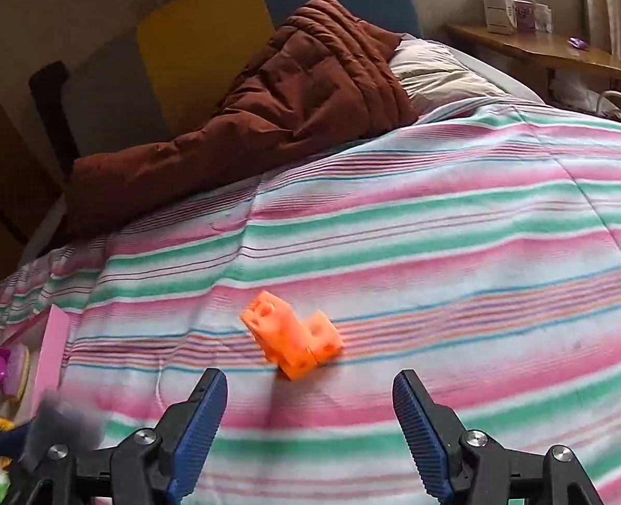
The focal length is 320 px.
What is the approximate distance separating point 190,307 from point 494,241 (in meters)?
0.247

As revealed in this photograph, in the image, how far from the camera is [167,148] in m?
0.337

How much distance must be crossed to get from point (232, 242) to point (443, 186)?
198mm

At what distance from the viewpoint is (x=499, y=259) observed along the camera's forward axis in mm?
200

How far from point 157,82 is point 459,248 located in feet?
2.970

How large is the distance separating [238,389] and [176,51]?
89.4 cm

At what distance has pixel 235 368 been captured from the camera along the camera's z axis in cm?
19.8

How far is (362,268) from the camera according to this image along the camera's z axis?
230 mm

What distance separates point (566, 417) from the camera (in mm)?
115

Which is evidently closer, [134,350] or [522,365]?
[522,365]

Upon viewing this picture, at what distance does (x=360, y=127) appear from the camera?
348mm

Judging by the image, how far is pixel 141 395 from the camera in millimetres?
197

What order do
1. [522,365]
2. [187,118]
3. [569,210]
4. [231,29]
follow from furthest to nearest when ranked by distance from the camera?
[187,118], [231,29], [569,210], [522,365]

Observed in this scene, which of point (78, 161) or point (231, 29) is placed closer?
point (78, 161)

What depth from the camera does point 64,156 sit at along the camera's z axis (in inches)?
35.74

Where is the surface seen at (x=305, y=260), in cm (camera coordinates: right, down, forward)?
(-0.4, 0.6, 25.0)

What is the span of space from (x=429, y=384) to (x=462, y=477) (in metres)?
0.108

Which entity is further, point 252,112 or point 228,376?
point 252,112

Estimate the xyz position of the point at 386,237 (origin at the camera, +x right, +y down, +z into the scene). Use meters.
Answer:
(0.059, -0.012, 0.245)

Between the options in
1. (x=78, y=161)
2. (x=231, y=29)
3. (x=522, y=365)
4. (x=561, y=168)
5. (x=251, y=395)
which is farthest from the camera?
(x=231, y=29)

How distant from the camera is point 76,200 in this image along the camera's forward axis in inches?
13.30

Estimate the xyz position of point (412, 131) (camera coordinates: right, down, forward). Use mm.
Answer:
(111, -135, 320)

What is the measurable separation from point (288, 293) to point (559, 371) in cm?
19.3
